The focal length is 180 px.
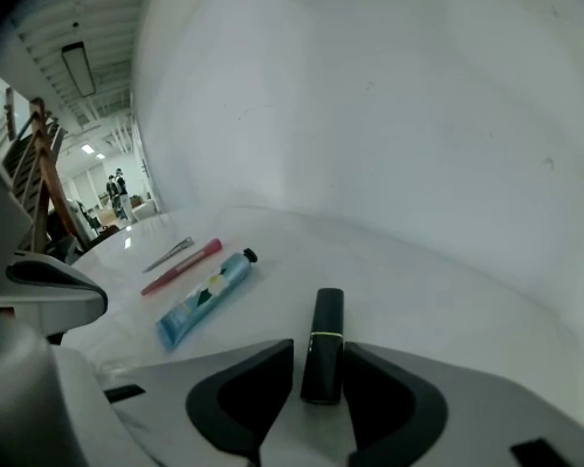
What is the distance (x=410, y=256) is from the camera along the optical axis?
15.6 cm

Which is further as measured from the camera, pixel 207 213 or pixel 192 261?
pixel 207 213

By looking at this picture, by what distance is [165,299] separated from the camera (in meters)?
0.17

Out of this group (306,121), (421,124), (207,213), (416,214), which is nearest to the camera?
(421,124)

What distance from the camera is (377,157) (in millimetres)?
170

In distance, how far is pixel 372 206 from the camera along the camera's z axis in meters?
0.20

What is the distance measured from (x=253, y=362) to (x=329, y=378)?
4.2 cm

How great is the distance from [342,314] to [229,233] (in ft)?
0.71

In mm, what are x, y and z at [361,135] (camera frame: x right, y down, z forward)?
(72, -110, 173)

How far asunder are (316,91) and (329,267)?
0.687 feet

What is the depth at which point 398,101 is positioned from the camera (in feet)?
0.43

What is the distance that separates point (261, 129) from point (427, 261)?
12.25 inches

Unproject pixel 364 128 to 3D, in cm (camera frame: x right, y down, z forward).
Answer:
(7.4, -11.6, 16.7)

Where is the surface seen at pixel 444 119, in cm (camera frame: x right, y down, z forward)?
(12.7, -10.5, 10.7)

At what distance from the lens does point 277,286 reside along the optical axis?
0.522 ft

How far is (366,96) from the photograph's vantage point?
150 millimetres

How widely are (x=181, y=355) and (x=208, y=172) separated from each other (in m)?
0.51

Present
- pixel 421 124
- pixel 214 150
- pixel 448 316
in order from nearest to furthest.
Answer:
pixel 448 316 → pixel 421 124 → pixel 214 150

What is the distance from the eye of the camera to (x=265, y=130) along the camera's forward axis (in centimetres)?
27.9

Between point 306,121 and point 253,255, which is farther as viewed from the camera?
point 306,121

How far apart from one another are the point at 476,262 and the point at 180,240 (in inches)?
16.27

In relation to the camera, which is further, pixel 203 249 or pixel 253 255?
pixel 203 249

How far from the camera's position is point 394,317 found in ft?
0.35
